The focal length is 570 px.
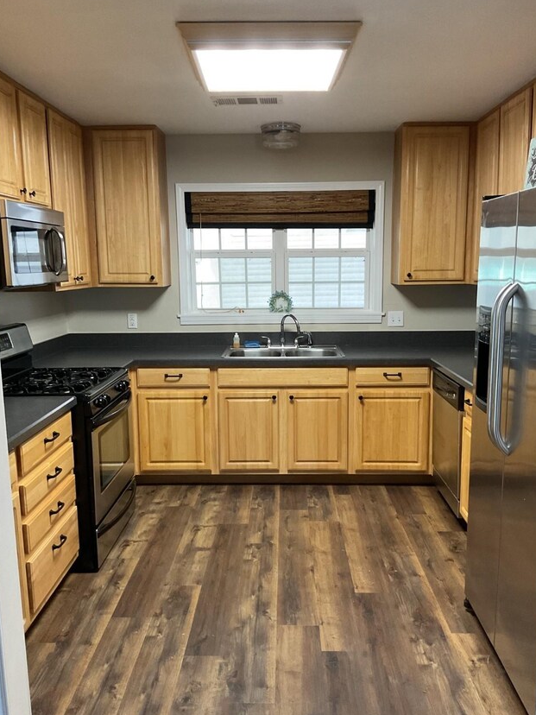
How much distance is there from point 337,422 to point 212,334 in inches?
45.7

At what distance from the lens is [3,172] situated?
2.66m

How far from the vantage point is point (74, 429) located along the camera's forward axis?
274 centimetres

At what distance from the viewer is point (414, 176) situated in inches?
148

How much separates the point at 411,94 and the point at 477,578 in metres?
2.46

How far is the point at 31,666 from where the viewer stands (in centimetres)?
216

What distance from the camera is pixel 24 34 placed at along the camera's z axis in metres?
2.26

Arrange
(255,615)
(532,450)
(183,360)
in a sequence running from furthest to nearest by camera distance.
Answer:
(183,360) > (255,615) > (532,450)

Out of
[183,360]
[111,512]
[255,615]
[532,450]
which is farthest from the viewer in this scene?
[183,360]

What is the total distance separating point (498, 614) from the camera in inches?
81.7

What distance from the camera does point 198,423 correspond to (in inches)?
150

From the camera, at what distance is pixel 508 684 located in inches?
80.0

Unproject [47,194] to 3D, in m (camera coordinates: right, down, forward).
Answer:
(-1.23, -0.91, 3.19)

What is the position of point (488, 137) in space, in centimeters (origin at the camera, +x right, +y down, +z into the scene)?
(133, -133, 346)

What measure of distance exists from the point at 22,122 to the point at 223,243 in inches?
65.1

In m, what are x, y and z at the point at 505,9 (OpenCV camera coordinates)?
(0.86, -1.26, 2.07)

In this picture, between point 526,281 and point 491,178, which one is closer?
point 526,281

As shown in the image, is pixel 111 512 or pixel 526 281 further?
pixel 111 512

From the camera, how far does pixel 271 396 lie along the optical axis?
3.78m

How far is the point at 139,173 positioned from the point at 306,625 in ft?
9.54

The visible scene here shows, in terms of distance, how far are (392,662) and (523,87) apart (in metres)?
2.79

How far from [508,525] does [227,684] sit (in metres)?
1.15
